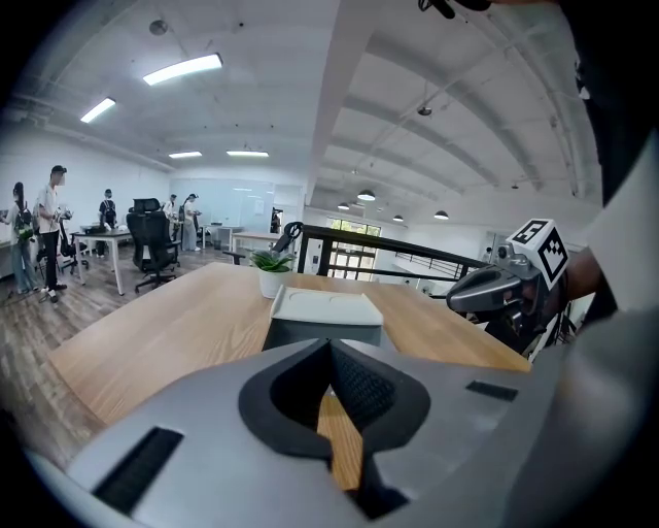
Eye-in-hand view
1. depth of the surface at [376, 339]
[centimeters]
approx. 33.5 centimeters
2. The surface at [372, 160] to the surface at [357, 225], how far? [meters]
approx. 2.698 meters
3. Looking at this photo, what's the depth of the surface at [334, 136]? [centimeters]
approx. 360.7 centimeters
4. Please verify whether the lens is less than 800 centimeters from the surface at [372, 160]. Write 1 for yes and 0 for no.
1
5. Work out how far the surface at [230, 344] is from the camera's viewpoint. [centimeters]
approx. 27.1 centimeters
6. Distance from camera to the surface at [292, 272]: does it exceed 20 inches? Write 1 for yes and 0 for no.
1
